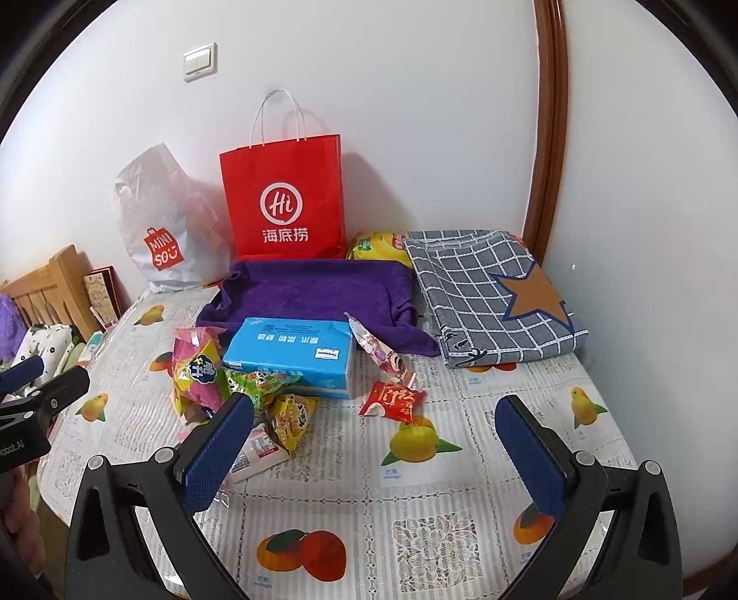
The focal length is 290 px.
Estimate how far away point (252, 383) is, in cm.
25.9
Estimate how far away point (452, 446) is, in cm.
27.8
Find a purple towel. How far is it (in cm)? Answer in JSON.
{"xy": [375, 290], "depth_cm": 51.2}
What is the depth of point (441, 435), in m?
0.291
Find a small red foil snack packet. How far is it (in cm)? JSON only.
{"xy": [390, 400], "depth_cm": 30.4}
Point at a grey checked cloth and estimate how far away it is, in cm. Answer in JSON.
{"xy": [457, 265], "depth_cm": 53.4}
